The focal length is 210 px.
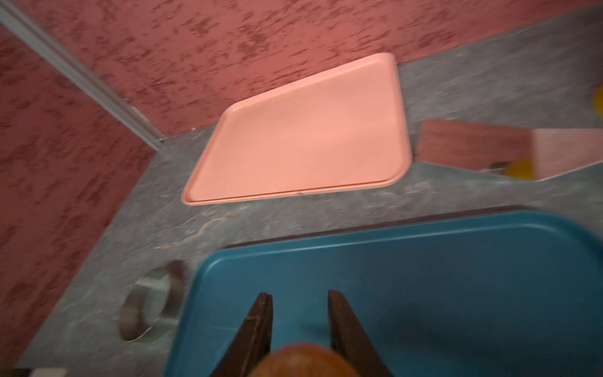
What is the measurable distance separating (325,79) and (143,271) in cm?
45.4

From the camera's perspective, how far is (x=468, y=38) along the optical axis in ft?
1.12

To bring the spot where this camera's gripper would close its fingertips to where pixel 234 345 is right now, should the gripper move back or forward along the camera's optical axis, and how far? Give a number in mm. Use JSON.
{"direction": "back", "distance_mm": 29}

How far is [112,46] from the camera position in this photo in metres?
0.46

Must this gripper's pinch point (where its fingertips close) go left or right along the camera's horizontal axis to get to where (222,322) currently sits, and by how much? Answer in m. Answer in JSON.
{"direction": "left", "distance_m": 0.085}

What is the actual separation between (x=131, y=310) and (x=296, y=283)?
0.811ft

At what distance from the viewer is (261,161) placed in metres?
0.37

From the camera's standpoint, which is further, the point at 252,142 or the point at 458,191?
the point at 252,142

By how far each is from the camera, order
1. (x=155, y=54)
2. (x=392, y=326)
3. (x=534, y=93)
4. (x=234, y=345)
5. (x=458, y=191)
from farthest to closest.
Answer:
1. (x=155, y=54)
2. (x=534, y=93)
3. (x=458, y=191)
4. (x=392, y=326)
5. (x=234, y=345)

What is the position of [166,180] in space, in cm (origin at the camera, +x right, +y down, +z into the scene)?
(-29.6, -0.8, 47.9)

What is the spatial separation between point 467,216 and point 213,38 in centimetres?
48.0

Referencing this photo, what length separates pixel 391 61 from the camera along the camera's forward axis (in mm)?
355

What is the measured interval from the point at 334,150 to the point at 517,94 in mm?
217

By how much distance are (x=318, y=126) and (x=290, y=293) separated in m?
0.24

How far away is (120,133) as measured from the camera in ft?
1.92

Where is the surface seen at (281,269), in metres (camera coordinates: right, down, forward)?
(-0.018, 0.090, 0.241)

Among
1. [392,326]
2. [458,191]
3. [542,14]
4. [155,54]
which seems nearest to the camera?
[392,326]

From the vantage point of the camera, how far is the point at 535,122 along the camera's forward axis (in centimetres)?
21.8

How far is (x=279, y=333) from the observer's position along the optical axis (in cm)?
20.4

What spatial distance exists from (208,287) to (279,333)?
0.386 ft

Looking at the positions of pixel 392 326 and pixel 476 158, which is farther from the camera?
pixel 476 158

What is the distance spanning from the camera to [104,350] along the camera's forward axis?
0.29m

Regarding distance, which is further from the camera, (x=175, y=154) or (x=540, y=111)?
(x=175, y=154)

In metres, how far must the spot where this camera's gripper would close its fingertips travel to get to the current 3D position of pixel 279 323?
0.14

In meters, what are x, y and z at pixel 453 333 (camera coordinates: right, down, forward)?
(0.116, 0.103, 0.157)

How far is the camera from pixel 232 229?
12.31 inches

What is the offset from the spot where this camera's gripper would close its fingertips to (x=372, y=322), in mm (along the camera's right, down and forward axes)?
(63, 59, 85)
